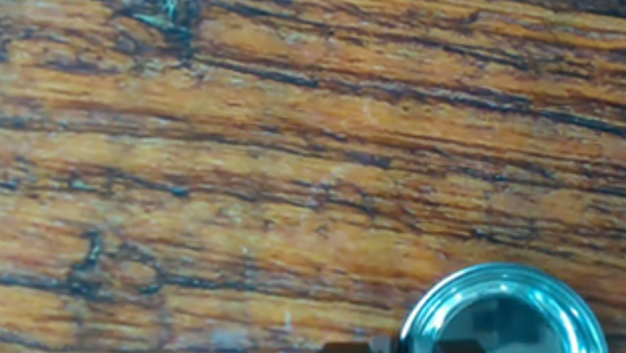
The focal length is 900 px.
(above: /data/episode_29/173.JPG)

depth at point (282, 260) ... 27.5 centimetres.
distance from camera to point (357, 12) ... 26.8 centimetres.
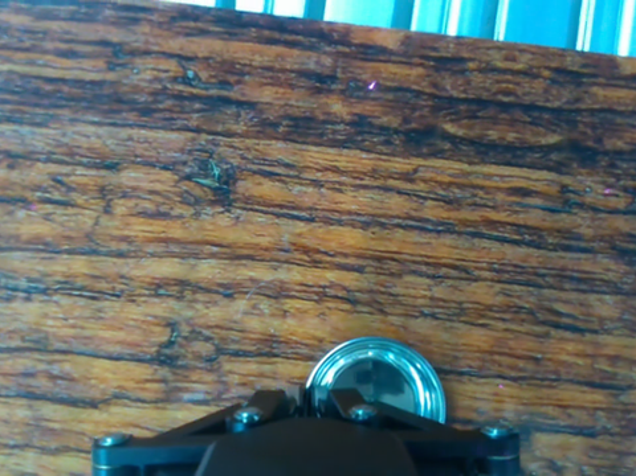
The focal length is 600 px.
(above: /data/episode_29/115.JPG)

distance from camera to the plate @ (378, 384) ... 24.9 centimetres.
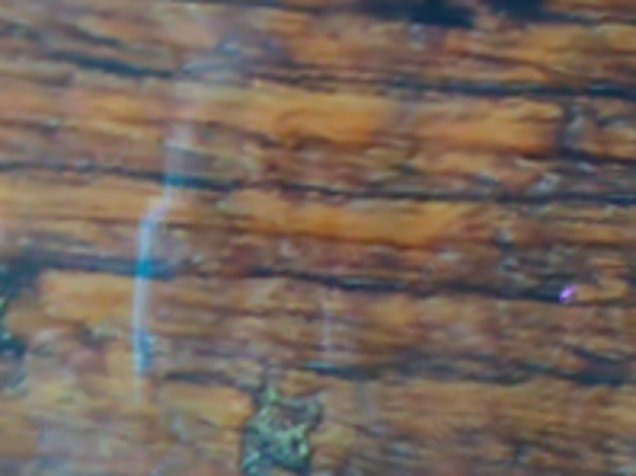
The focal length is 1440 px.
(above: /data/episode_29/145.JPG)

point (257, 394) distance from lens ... 34.7 centimetres.
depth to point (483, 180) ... 33.9 centimetres.
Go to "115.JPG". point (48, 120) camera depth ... 26.8 centimetres.
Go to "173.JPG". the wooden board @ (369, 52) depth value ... 26.9 centimetres.
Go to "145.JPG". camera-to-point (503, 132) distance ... 33.7 centimetres.
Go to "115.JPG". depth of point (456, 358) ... 27.4 centimetres.
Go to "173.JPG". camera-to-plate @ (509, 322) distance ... 24.7 centimetres.
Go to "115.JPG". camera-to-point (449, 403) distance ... 27.4 centimetres.
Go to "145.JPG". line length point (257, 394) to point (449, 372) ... 4.6 centimetres.
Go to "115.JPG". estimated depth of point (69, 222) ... 26.8 centimetres.
